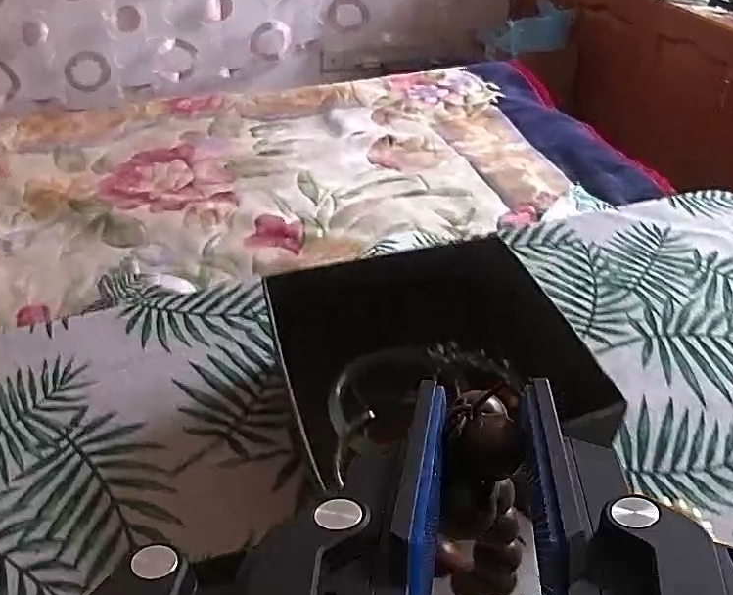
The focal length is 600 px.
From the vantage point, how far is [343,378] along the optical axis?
298 millimetres

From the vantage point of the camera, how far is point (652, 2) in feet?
4.682

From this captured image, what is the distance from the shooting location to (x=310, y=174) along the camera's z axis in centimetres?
106.1

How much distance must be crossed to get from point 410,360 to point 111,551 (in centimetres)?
17.5

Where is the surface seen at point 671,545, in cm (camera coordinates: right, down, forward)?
(3.8, 3.4, 6.7)

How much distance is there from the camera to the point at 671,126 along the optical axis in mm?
1499

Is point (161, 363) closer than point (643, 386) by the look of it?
No

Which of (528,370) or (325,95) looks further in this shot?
(325,95)

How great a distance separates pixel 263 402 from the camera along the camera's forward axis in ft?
0.992

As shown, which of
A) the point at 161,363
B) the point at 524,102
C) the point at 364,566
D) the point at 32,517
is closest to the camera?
the point at 364,566

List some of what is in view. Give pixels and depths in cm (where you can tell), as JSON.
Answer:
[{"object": "floral bedspread", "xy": [194, 189], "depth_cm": 102.4}, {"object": "open black box", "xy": [428, 288], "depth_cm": 31.1}, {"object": "brown wooden bead bracelet", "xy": [481, 492]}]

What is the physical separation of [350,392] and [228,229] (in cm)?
66.9

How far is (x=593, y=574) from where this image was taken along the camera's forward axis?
70mm

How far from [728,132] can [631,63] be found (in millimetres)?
411

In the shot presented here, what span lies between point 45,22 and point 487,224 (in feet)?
5.356

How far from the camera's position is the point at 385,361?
0.306 meters

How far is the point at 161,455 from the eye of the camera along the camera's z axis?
276mm

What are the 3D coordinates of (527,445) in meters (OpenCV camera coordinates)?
(0.028, 0.027, 0.104)
